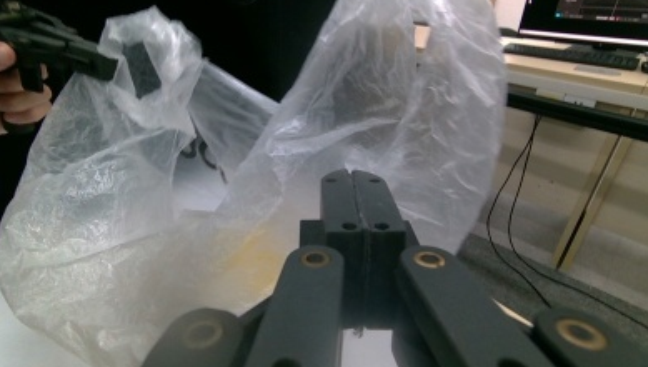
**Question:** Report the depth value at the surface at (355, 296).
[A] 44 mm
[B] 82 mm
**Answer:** B

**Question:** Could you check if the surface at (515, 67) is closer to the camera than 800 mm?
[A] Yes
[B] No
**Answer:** B

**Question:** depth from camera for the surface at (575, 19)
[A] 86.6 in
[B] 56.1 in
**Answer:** B

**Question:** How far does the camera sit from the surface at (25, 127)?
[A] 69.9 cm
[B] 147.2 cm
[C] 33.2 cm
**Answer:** C

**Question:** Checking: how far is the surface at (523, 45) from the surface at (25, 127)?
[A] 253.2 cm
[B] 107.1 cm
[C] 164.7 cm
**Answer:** C

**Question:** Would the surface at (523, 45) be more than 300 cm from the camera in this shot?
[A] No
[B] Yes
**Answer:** A

